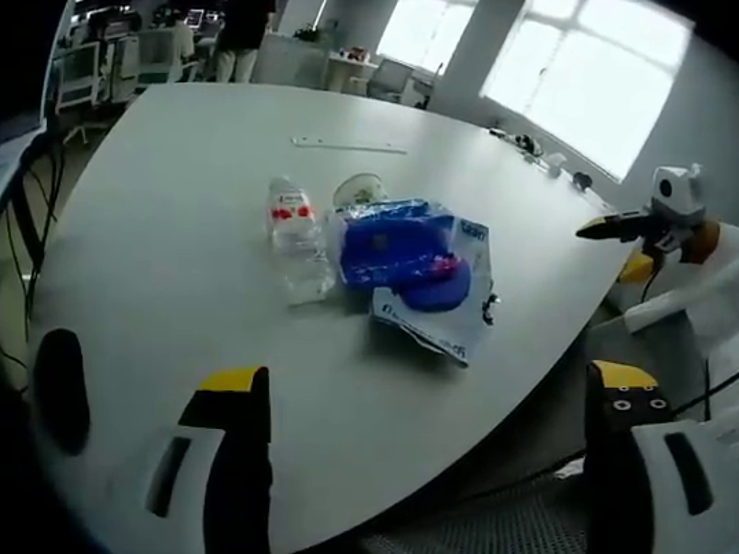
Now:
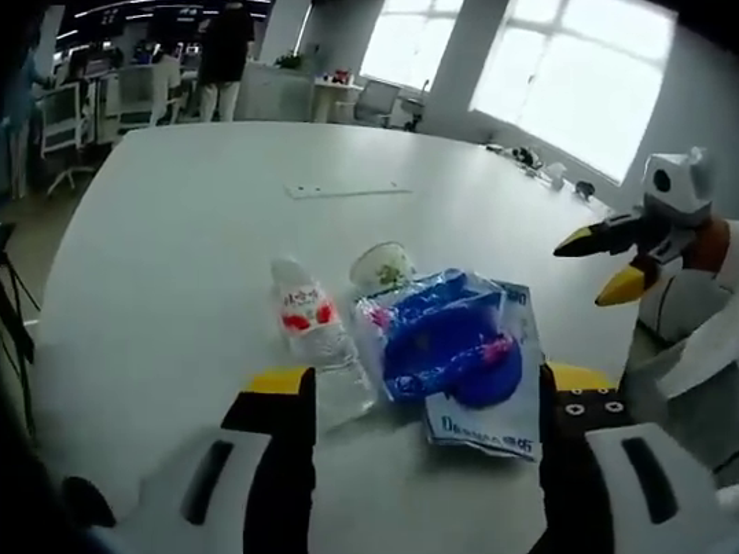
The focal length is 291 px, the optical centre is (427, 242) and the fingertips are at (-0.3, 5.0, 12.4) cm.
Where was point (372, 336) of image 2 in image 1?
[338, 228]
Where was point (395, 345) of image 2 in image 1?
[354, 236]
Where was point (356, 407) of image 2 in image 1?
[316, 290]
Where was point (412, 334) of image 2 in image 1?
[371, 233]
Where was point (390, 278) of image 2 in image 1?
[364, 199]
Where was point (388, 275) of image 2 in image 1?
[362, 197]
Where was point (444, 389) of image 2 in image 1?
[392, 286]
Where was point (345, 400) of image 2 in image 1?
[307, 281]
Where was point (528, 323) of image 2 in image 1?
[482, 256]
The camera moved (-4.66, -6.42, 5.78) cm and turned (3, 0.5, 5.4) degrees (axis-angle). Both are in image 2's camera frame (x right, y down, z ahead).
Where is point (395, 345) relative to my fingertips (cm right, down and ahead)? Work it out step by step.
In image 1: (354, 236)
Lens distortion: small
Corrected for the turn = (354, 236) rotated by (-3, -0.5, -5.4) degrees = (352, 258)
Disparity in y = 258 - 345 = -87 px
Pixels from centre = 258 - 242 = 16 px
Depth = (focal length · move down - pixels from centre · move ahead) / disparity = (291 · (-6.42) - 16 · 5.78) / (-87) = (-1868.22 - 92.48) / (-87) = -1960.7 / (-87) = 22.5 cm
Right of the camera ≈ -2.6 cm
Down from the camera ≈ 8.4 cm
Offset = (right, down, depth) - fingertips = (-2.6, 8.4, 22.5) - (-0.3, 5.0, 12.4) = (-2.3, 3.4, 10.1) cm
Is that point where the fingertips would close? no
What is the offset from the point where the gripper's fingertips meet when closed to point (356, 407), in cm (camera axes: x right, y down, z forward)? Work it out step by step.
In image 1: (316, 290)
Lens distortion: too large to triangulate
Depth ≈ 20.5 cm
Right of the camera ≈ -5.8 cm
Down from the camera ≈ 13.5 cm
Offset = (right, down, depth) - fingertips = (-5.8, 13.5, 20.5) - (-0.3, 5.0, 12.4) = (-5.5, 8.5, 8.1) cm
Is that point where the fingertips would close? no
